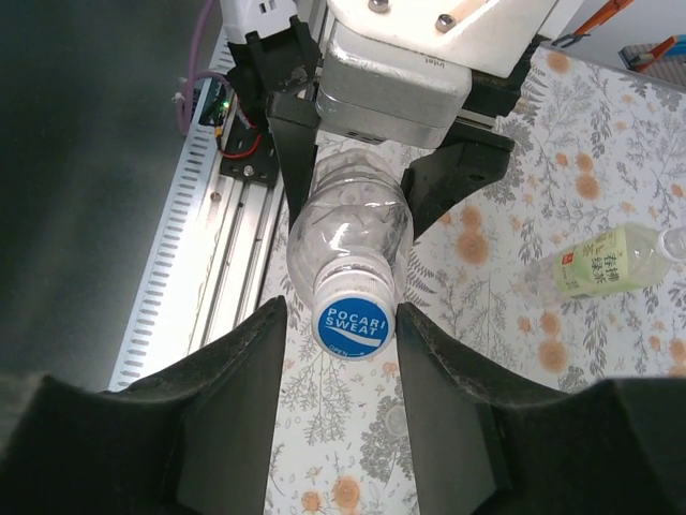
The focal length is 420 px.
Pretend the robot grabs the cap located at <354, 322> and brings it to the pale yellow-green bottle located at <600, 263>. Does the gripper carry it left or right in the frame?
[A] left
[B] right
[B]
If the pale yellow-green bottle located at <600, 263> were pushed to the cap located at <354, 322>, would it move closer to the viewer or farther from the viewer?
[A] farther
[B] closer
[B]
